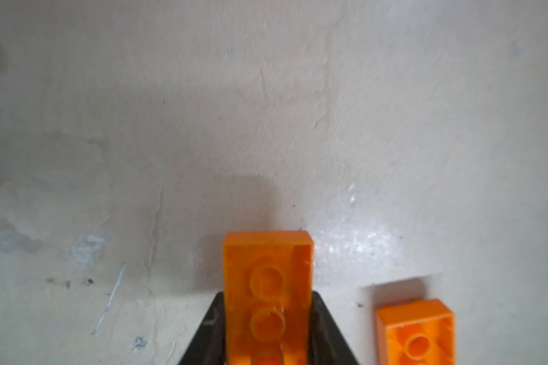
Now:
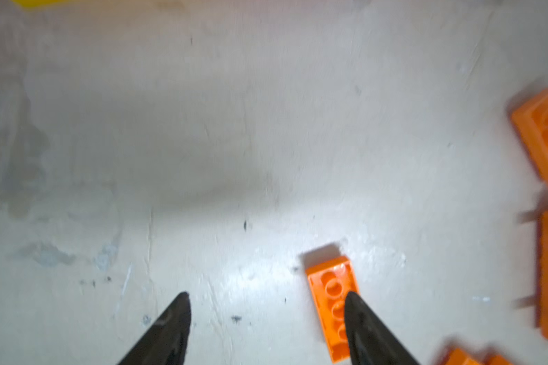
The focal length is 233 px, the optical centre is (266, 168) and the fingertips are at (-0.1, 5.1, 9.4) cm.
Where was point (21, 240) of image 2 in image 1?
out of view
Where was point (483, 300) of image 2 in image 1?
out of view
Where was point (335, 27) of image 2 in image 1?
out of view
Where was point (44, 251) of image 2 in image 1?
out of view
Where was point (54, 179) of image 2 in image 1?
[13, 122]
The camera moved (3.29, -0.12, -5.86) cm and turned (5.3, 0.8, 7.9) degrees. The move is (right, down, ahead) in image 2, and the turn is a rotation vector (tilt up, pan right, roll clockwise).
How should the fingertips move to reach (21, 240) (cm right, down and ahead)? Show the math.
In image 1: out of view, so can't triangulate
Depth ≈ 15.6 cm
Right of the camera ≈ -16.4 cm
Down from the camera ≈ 4.5 cm
From the fingertips = (right, down, depth) − fingertips = (-16.4, 4.5, 15.6) − (-0.1, 5.1, 9.4) = (-16.3, -0.6, 6.2) cm
Would closing now pinch that exact spot? no
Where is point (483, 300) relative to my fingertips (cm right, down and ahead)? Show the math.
In image 1: out of view, so can't triangulate
Depth ≈ 18.3 cm
Right of the camera ≈ 17.1 cm
Down from the camera ≈ 9.8 cm
From the fingertips = (right, down, depth) − fingertips = (17.1, 9.8, 18.3) − (-0.1, 5.1, 9.4) = (17.2, 4.7, 8.9) cm
Would closing now pinch that exact spot? no
